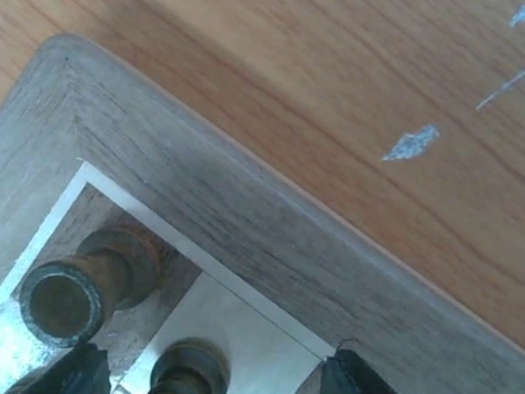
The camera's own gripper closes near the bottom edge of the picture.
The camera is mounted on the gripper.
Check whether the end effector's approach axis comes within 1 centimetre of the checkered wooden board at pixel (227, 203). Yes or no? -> No.
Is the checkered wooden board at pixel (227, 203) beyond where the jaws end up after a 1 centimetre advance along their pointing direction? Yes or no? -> Yes.
